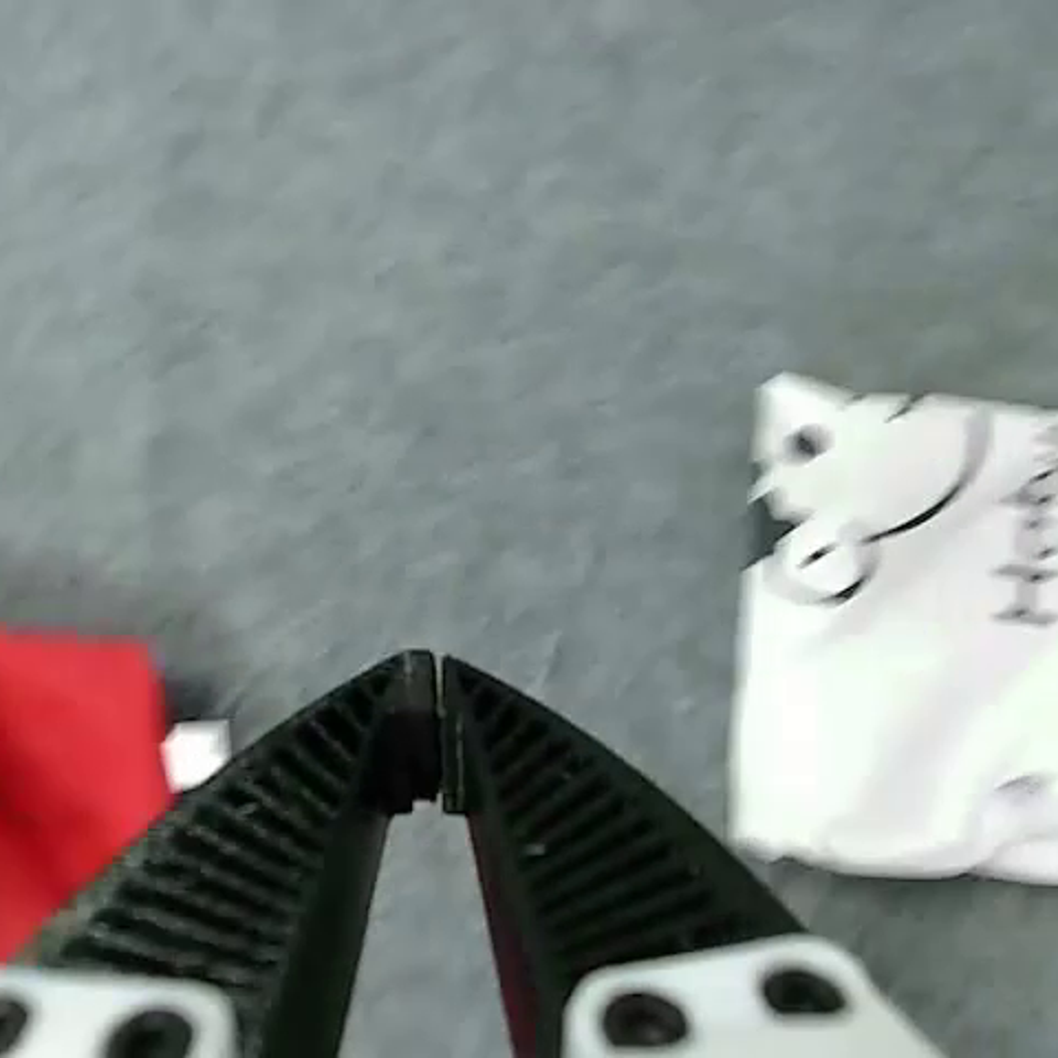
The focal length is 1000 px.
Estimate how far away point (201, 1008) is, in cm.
7.2
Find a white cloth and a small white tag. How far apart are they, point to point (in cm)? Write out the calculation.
White cloth: at (973, 640), depth ≈ 30.9 cm
Small white tag: at (199, 743), depth ≈ 28.5 cm
Gap across the image ≈ 23.2 cm
Depth gap = 30.9 - 28.5 = 2.4 cm
Distance = sqrt(gap across the image^2 + depth gap^2) = sqrt(23.2^2 + 2.4^2) = 23.3 cm
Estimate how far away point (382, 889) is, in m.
0.309
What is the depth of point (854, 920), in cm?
30.6
